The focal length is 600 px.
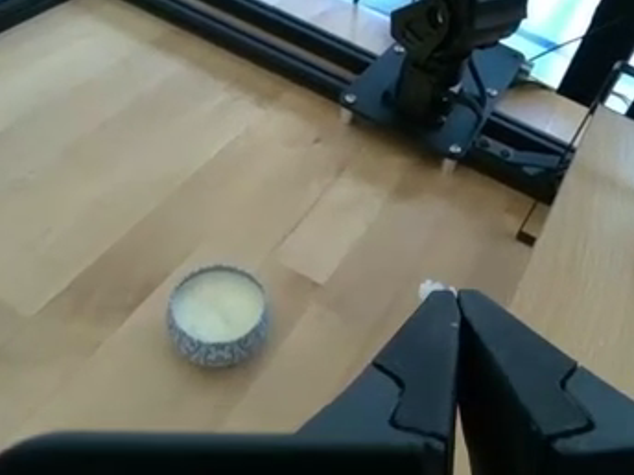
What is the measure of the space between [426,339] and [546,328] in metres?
0.20

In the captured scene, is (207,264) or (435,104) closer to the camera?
(207,264)

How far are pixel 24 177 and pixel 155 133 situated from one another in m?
0.10

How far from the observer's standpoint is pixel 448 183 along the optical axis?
524 mm

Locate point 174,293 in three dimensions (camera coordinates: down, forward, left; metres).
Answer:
(0.034, 0.383, 0.086)

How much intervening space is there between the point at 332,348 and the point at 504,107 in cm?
33.5

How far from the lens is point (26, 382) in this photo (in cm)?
37.5

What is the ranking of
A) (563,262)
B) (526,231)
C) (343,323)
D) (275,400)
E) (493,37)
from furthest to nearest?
(526,231)
(493,37)
(343,323)
(275,400)
(563,262)

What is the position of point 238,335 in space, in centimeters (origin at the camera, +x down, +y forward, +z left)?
(5.9, 37.1, 4.6)

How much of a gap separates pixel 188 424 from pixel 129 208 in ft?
0.57

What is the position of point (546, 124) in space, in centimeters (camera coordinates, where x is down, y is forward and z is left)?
(-11.7, 58.9, -23.8)

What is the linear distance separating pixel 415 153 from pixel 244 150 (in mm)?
154

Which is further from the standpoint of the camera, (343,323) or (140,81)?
(140,81)

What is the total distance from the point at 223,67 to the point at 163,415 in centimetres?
34.6

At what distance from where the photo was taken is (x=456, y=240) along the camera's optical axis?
48.1 centimetres

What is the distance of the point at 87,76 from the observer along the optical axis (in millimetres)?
552

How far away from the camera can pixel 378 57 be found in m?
0.60

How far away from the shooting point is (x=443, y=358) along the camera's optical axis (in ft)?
0.25

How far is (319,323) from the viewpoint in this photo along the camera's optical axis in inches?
16.56

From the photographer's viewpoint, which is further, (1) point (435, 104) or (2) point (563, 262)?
(1) point (435, 104)

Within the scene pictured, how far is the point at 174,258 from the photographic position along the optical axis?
0.44 metres

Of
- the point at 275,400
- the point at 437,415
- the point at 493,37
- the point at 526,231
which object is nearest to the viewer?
the point at 437,415

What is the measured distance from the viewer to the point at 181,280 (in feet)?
1.28
